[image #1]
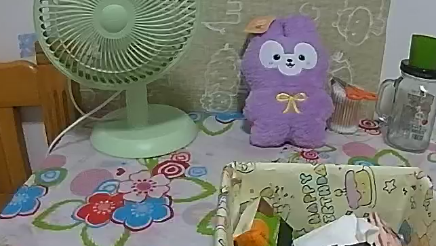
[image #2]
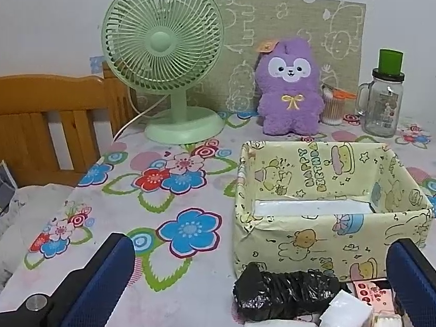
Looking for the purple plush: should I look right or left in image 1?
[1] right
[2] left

1

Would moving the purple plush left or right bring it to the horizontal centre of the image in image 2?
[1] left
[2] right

1

